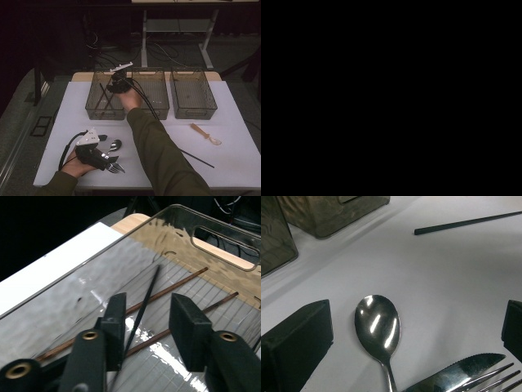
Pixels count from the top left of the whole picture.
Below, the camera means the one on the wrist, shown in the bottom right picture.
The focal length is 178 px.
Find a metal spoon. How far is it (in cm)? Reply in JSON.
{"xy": [378, 325], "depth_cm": 13.7}
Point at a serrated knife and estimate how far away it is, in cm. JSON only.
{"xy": [460, 369], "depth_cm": 12.8}
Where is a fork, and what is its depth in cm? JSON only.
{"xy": [501, 380], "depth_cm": 12.9}
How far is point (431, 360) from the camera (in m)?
0.134
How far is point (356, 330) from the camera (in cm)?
13.5
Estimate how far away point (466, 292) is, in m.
0.184
